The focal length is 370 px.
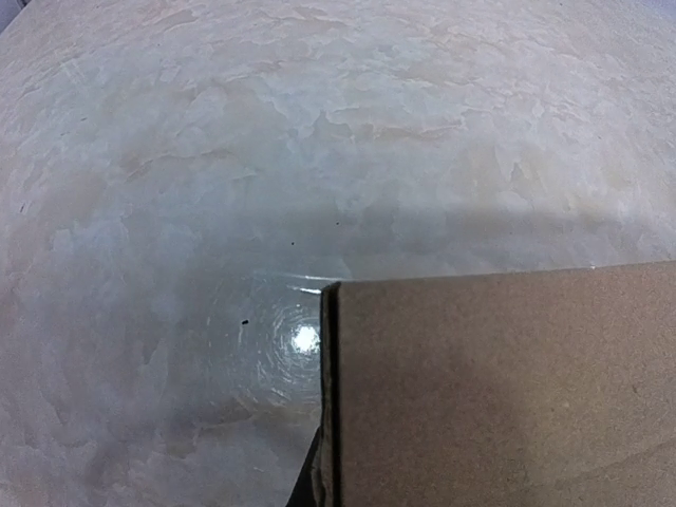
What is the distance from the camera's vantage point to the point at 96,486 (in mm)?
120

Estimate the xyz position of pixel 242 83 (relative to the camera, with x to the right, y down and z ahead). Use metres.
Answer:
(-0.059, -0.104, 0.208)

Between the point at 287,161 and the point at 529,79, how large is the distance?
0.175 m

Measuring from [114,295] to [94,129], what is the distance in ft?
0.398

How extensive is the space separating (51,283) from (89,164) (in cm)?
7.6

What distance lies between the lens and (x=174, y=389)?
140 mm

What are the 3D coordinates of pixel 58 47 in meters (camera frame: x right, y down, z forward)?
(-0.271, -0.200, 0.248)

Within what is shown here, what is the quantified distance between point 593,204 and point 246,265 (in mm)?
187

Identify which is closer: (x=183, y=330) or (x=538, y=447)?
(x=538, y=447)

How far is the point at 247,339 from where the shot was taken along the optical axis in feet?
0.488

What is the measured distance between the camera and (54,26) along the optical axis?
26.9 cm

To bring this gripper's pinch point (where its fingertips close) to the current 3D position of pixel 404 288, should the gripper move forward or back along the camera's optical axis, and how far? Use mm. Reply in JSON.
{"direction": "back", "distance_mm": 33}

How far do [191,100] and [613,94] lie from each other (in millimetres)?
303

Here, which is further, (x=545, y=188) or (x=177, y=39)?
(x=177, y=39)

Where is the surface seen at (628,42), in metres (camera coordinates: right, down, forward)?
(0.293, -0.214, 0.253)

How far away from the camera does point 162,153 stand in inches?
7.37

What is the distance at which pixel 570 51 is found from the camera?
0.764 feet

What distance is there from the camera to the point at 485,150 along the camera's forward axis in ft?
0.613

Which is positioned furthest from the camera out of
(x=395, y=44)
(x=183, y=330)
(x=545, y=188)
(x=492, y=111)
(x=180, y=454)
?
(x=395, y=44)

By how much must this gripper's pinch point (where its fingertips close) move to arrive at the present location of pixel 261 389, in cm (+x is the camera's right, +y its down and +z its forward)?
(-3.2, 0.3, 4.7)

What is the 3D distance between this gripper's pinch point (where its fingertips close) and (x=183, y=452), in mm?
80

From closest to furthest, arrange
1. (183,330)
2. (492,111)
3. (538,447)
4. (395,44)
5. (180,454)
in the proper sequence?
(538,447), (180,454), (183,330), (492,111), (395,44)

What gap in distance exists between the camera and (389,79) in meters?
0.208

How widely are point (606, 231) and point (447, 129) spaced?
0.351ft

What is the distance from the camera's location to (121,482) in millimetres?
122

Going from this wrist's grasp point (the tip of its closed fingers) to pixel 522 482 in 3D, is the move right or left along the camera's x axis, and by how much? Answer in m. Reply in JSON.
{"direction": "right", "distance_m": 0.026}

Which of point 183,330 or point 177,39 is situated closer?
point 183,330
